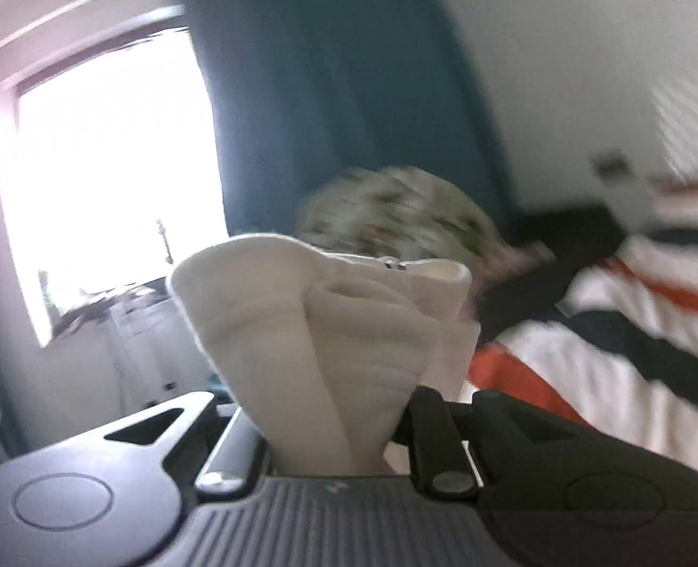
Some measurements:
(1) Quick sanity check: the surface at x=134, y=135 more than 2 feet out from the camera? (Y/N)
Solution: Y
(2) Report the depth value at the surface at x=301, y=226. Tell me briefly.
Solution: Roughly 5.2 feet from the viewpoint.
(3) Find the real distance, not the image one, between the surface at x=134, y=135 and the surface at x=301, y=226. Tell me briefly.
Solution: Just about 3.2 feet.
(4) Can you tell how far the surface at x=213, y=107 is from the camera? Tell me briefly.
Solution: About 4.9 feet from the camera.
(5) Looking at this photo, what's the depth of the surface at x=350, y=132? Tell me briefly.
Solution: Estimated at 5.3 feet.
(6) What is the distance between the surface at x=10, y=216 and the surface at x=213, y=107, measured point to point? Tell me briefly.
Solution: About 3.8 feet.
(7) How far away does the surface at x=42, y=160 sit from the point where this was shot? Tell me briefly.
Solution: That's 5.0 feet.
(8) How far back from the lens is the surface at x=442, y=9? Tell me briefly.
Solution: The depth is 5.2 feet.
